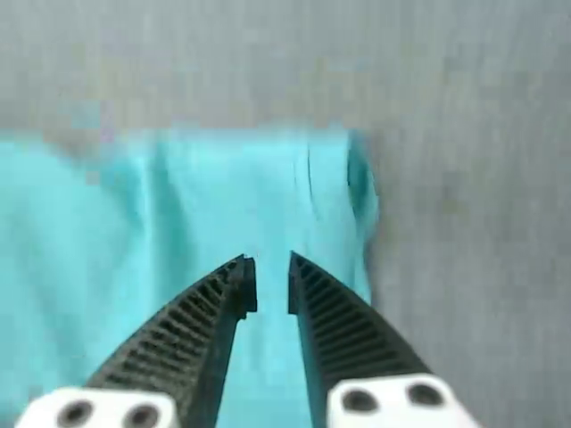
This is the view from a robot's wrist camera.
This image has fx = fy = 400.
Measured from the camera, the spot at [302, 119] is 22.9 cm away.
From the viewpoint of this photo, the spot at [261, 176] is 22.9 cm away.
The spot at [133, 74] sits 24.4 cm from the camera.
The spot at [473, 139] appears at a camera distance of 21.8 cm.
